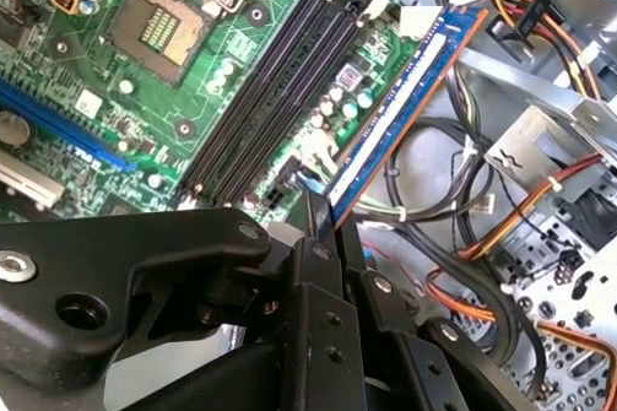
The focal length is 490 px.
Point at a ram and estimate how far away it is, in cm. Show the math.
Location: (400, 113)
Edge pixels: (332, 210), (466, 9)
Apparent size = sqrt((466 - 332)^2 + (210 - 9)^2) = 242 px
Real size ≈ 7.3 cm
Depth = focal length * real size / apparent size = 490 * 7.3 / 242 = 14.8 cm
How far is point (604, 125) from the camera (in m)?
0.158
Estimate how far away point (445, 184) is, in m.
0.310
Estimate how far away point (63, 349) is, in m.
0.063
